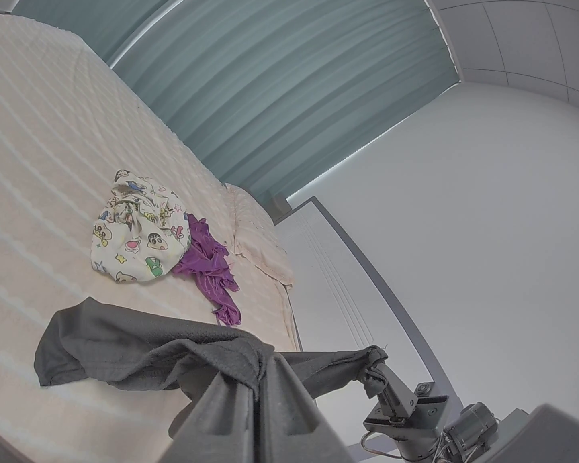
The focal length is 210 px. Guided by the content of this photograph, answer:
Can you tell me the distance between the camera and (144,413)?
197 mm

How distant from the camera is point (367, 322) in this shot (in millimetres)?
743

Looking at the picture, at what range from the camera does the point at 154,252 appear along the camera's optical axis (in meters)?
0.377

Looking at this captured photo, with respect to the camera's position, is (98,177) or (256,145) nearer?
(98,177)

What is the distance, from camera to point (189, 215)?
21.68 inches

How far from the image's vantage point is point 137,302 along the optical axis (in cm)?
31.9

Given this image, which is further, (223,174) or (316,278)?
(223,174)

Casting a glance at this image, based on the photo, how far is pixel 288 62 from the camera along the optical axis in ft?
4.345

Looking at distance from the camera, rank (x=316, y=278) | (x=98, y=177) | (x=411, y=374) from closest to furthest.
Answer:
(x=98, y=177) < (x=411, y=374) < (x=316, y=278)

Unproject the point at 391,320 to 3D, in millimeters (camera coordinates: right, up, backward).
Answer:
(383, -316, -696)

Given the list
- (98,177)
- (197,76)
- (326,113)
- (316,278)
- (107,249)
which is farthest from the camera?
(326,113)

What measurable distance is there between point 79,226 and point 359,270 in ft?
3.273

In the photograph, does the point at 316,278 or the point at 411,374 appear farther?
the point at 316,278

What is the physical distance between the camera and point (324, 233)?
4.095 ft

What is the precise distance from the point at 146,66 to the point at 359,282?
1.955 metres

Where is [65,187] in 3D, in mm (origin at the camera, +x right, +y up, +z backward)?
(-459, 105, -281)

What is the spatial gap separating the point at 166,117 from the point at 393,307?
1.835 meters

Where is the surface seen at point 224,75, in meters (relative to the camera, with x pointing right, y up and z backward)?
(-0.424, 1.145, -1.268)

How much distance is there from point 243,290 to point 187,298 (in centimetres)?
29.3

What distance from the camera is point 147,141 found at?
72.6 cm

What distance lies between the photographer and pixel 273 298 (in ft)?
3.043

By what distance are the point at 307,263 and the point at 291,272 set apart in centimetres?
10.4

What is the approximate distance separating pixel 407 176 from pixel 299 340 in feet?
3.686
